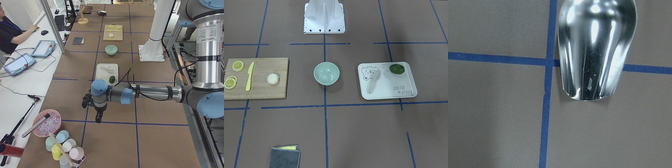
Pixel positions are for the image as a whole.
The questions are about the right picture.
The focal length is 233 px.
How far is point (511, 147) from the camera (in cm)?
33.0
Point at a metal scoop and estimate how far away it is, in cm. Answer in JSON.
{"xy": [597, 45], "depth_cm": 29.5}
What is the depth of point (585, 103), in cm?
32.9
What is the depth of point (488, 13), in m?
0.313
